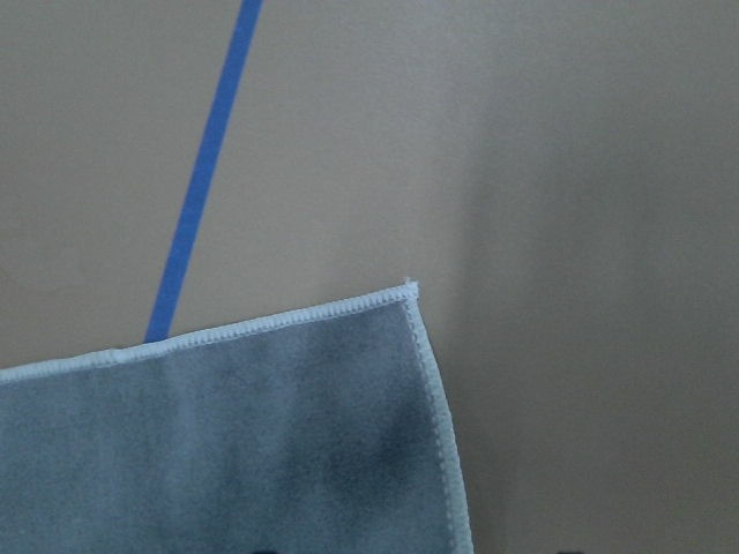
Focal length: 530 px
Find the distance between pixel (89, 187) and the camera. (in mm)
Roughly 247 millimeters
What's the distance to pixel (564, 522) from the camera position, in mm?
Roughly 199 millimeters
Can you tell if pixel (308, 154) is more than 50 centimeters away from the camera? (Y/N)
N
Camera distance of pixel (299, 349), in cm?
Roughly 22.0 centimeters
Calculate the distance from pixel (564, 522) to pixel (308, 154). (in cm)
Roughly 18.1 centimeters
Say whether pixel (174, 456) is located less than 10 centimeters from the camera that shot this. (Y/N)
N
